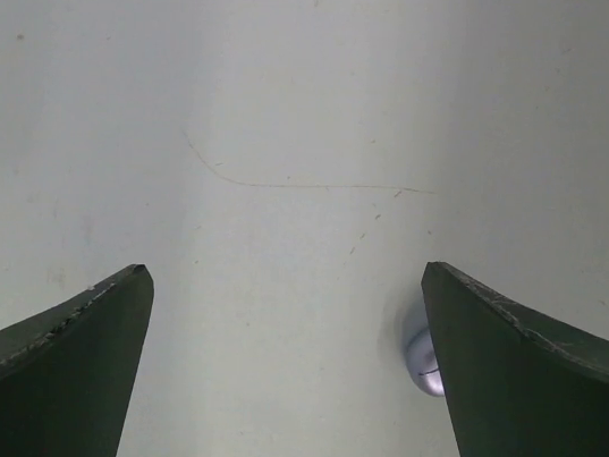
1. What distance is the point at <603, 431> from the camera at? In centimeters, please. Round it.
About 7 cm from the camera.
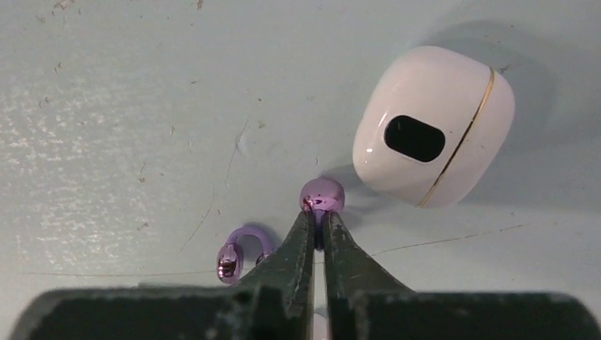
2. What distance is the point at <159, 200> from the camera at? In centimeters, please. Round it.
About 18 cm from the camera.
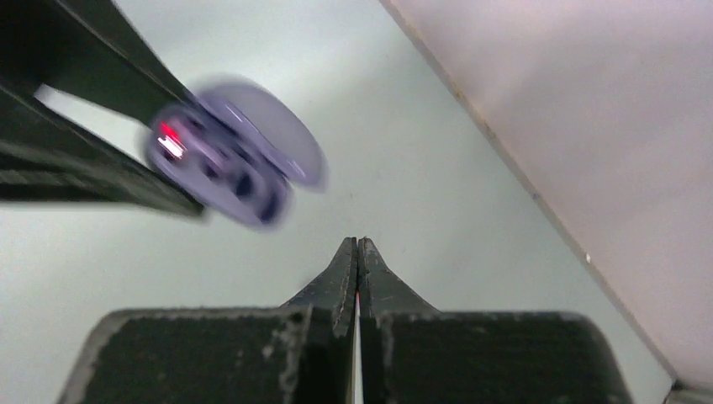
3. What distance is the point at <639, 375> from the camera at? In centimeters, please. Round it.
About 58 cm from the camera.
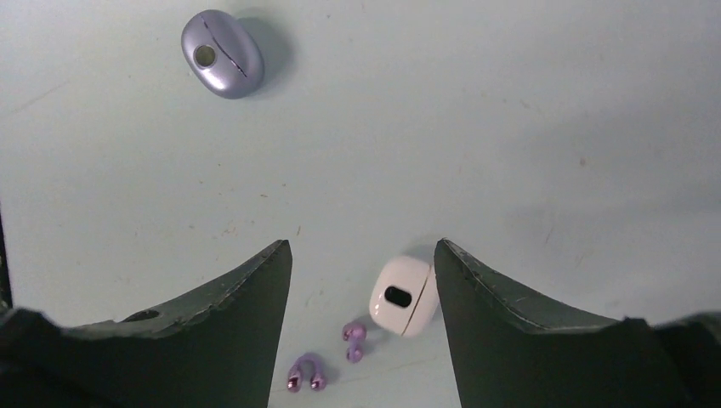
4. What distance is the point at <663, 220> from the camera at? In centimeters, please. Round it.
About 26 cm from the camera.
